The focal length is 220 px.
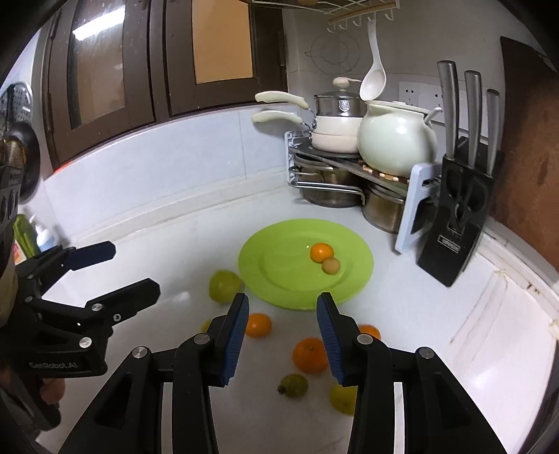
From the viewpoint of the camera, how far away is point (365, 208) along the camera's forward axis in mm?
454

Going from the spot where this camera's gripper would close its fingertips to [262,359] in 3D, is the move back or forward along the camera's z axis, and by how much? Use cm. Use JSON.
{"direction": "forward", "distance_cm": 9.8}

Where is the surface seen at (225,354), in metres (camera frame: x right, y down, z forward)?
(-0.021, 0.043, 0.071)

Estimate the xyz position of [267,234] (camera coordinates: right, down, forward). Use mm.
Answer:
(-29, -10, 409)

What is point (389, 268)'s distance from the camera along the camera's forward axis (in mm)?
334

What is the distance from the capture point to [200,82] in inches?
17.55

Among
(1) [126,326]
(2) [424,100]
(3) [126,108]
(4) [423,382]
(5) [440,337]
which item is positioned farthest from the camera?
(3) [126,108]

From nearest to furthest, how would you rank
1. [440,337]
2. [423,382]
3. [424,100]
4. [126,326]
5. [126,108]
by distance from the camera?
1. [423,382]
2. [440,337]
3. [126,326]
4. [424,100]
5. [126,108]

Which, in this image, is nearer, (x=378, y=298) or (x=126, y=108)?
(x=378, y=298)

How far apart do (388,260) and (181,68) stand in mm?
676

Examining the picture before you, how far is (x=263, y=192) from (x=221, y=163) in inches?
5.96

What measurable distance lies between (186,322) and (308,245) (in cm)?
24.5

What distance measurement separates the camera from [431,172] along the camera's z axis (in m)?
0.274

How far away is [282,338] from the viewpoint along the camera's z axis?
0.250 metres

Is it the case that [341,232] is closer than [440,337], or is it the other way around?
[440,337]

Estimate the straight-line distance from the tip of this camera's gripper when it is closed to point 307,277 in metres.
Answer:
0.203

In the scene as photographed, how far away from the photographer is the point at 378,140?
303 millimetres

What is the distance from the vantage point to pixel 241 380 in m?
0.204

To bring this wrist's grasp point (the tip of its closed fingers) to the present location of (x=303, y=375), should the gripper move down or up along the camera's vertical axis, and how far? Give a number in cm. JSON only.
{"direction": "down", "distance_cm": 11.5}

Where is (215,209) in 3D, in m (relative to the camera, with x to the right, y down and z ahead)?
(-0.180, -0.083, 0.553)

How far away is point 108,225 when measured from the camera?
0.446 metres

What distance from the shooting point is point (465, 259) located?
24.3cm

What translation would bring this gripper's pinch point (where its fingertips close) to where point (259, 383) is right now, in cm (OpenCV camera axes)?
(-2.7, 12.3, 7.2)

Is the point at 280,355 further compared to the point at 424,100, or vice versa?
the point at 424,100

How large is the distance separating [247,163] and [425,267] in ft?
1.651

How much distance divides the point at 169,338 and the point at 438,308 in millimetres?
396

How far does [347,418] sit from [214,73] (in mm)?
762
